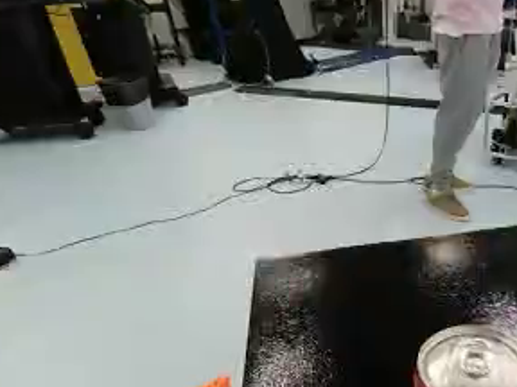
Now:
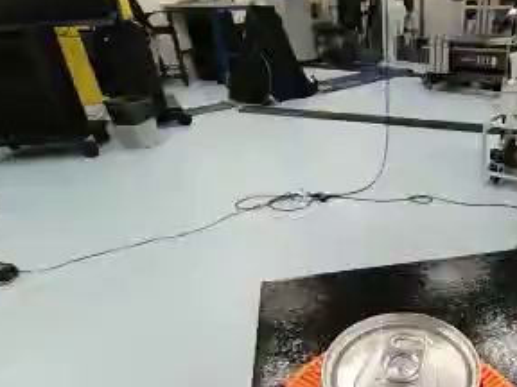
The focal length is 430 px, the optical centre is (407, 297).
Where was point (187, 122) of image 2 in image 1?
[184, 103]
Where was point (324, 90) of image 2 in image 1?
[322, 69]
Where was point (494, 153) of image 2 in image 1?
[496, 133]
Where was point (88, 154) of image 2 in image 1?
[83, 136]
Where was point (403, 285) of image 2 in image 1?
[404, 262]
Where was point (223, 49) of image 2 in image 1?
[219, 27]
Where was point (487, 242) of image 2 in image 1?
[490, 221]
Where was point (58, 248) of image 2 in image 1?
[54, 231]
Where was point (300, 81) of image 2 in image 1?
[298, 60]
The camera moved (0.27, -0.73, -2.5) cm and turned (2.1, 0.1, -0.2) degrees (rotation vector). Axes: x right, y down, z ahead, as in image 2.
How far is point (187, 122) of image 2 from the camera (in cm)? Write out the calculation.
Match in image 1: (184, 103)
Lens distortion: small
Corrected for the turn = (184, 103) rotated by (-2.1, -0.1, 0.2) degrees = (187, 121)
Disparity in y = 121 - 122 = -1 px, too small to triangulate
Estimated depth ~ 426.5 cm
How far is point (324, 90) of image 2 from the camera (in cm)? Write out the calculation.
Match in image 1: (322, 69)
Lens distortion: small
Corrected for the turn = (322, 69) rotated by (-2.1, -0.1, 0.2) degrees = (324, 88)
Disparity in y = 88 - 90 = -2 px, too small to triangulate
Estimated depth ~ 565.0 cm
